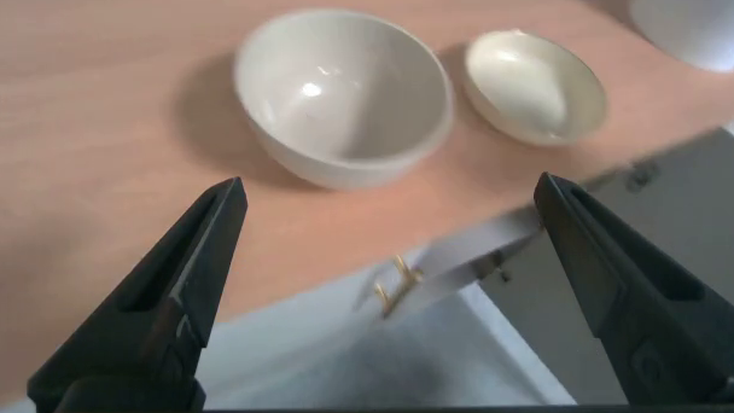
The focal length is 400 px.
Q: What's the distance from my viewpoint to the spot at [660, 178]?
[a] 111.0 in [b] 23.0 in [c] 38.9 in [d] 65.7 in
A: b
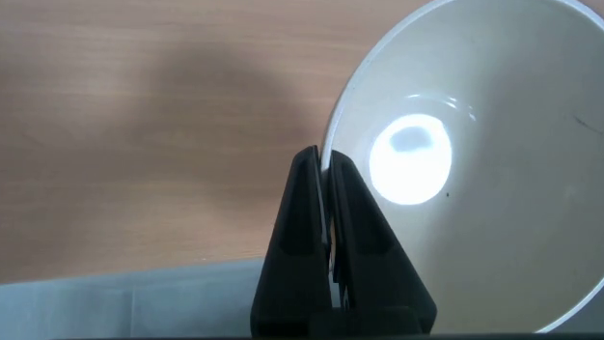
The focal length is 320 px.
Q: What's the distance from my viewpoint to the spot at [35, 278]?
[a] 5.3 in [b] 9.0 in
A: b
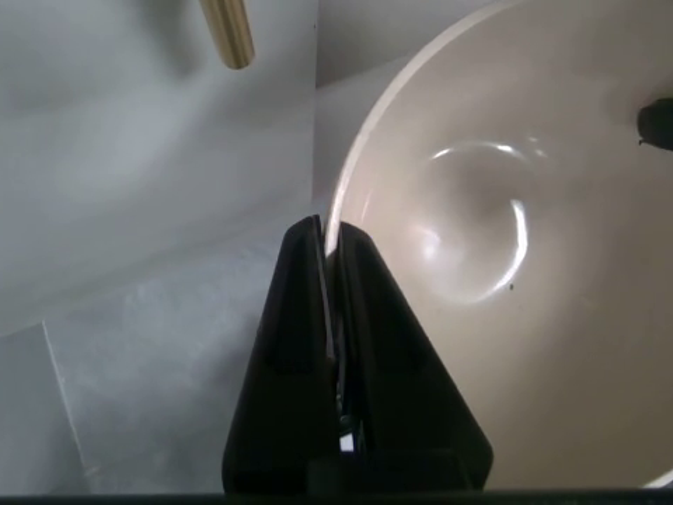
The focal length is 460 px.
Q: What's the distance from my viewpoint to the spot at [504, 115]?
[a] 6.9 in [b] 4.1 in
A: a
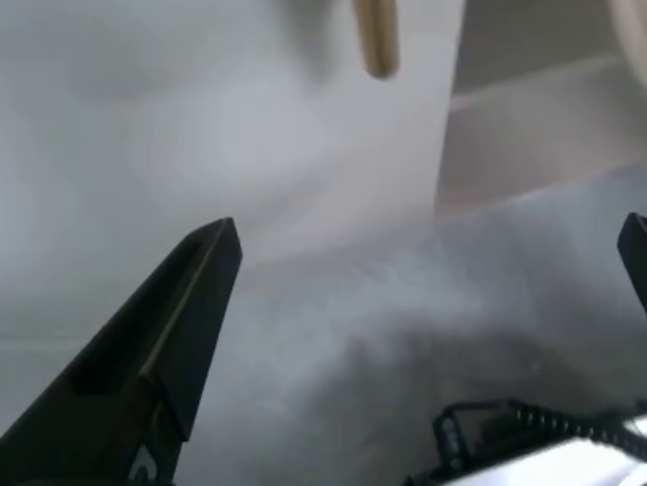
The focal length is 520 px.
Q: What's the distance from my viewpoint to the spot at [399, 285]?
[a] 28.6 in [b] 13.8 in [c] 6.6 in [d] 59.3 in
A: a
